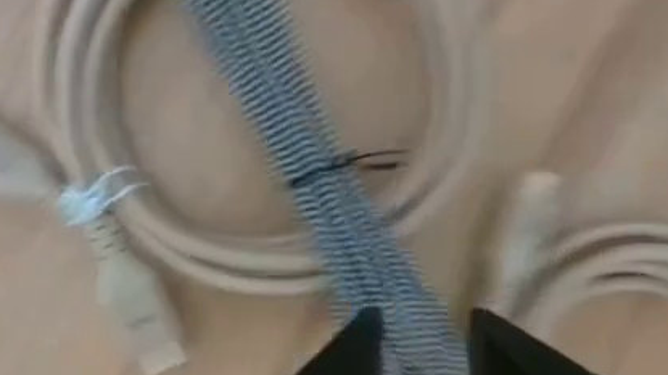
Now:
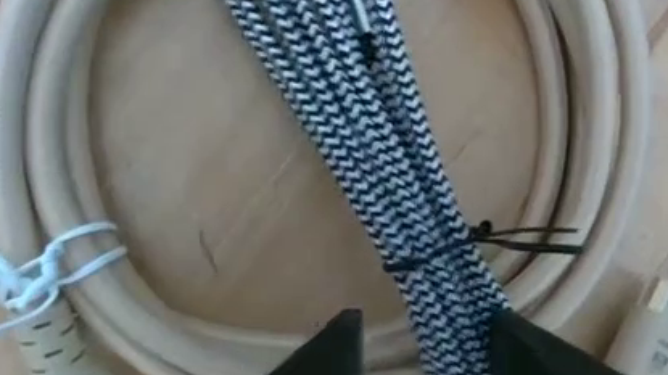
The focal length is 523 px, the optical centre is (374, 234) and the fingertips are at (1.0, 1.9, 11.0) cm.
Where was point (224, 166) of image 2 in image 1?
[204, 131]
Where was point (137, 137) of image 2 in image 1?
[147, 114]
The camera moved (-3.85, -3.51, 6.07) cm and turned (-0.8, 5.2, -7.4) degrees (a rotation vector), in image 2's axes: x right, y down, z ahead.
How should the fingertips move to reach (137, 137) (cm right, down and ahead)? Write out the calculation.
In image 1: (147, 114)
Lens distortion: small
With the camera's turn undone = (147, 114) rotated by (0.8, -5.2, 7.4) degrees = (106, 68)
Shift in y = 68 − 137 = -69 px
Pixels from centre = 68 − 234 = -166 px
Depth = (focal length × move down − pixels from centre × move ahead) ÷ shift = (523 × (-3.51) − (-166) × 6.07) ÷ (-69) = (-1835.73 − (-1007.62)) ÷ (-69) = -828.11 ÷ (-69) = 12.0 cm
Right of the camera = (x − centre x) × depth ÷ focal length = (137 − 374) × 12.0 ÷ 523 = -5.4 cm
Down from the camera = (y − centre y) × depth ÷ focal length = (137 − 234) × 12.0 ÷ 523 = -2.2 cm
Offset = (right, down, depth) − fingertips = (-5.4, -2.2, 12.0) − (1.0, 1.9, 11.0) = (-6.4, -4.1, 1.0) cm
Between the fingers? no
